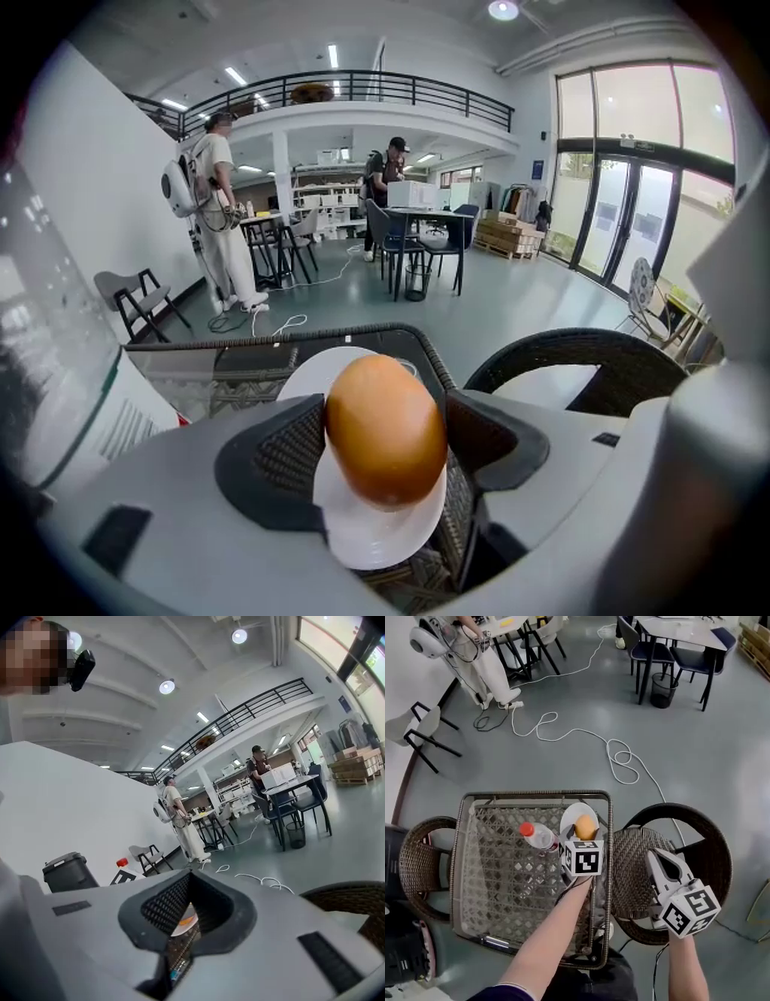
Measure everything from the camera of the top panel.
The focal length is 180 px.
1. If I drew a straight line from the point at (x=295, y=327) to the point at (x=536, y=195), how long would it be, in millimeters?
4655 millimeters.
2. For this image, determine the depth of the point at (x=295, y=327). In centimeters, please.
121.6 centimeters.
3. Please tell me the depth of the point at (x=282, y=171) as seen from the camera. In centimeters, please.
246.5 centimeters.
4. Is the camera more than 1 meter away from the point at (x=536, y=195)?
Yes.
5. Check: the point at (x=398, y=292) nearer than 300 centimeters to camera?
Yes.
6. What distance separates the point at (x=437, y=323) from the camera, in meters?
1.270 meters.
